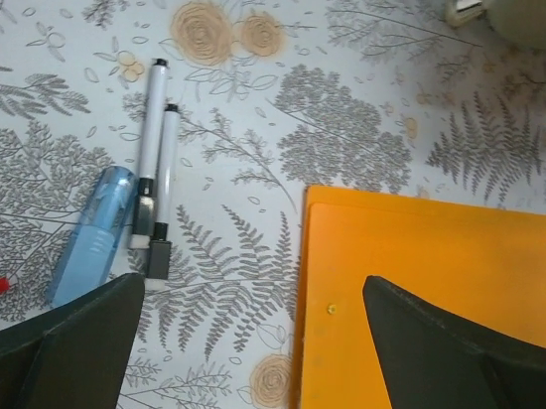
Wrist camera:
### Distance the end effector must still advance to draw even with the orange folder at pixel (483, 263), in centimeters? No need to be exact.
Roughly 13 cm.

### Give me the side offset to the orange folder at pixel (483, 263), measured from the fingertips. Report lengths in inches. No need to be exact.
8 in to the right.

